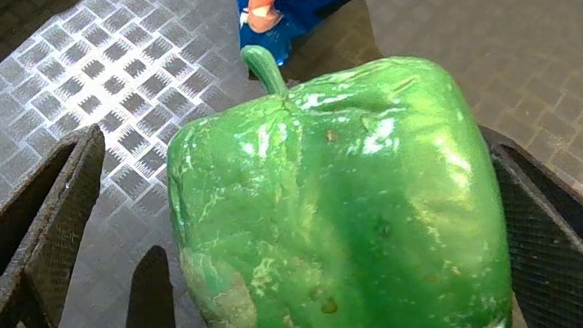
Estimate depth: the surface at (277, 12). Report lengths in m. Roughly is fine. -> 0.17
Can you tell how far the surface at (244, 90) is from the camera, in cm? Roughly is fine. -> 17
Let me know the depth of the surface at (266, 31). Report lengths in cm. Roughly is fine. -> 17
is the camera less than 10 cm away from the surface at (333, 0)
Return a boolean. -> False
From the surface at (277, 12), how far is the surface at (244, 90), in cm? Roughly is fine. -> 3
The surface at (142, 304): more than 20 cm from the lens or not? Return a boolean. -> False
